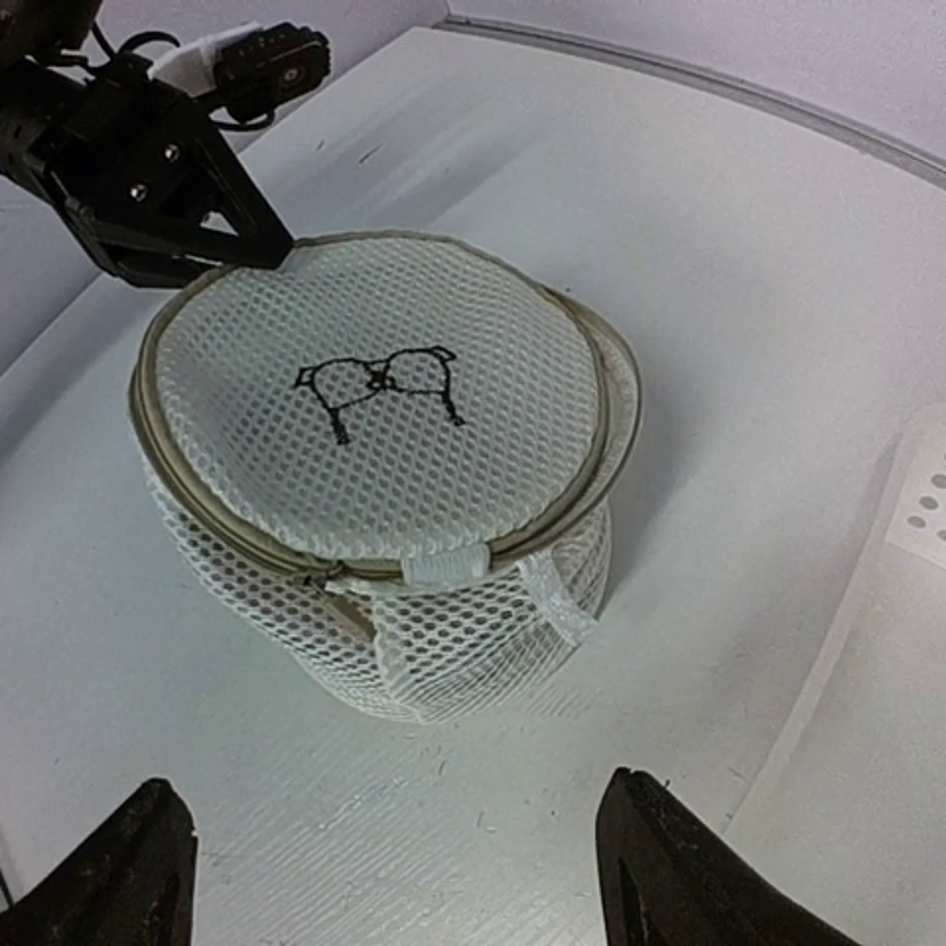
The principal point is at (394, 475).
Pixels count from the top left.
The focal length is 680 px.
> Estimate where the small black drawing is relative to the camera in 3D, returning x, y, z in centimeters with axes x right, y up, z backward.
(-1.6, 3.0, -21.8)
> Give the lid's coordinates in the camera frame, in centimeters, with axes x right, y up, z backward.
(-0.5, 2.2, -21.2)
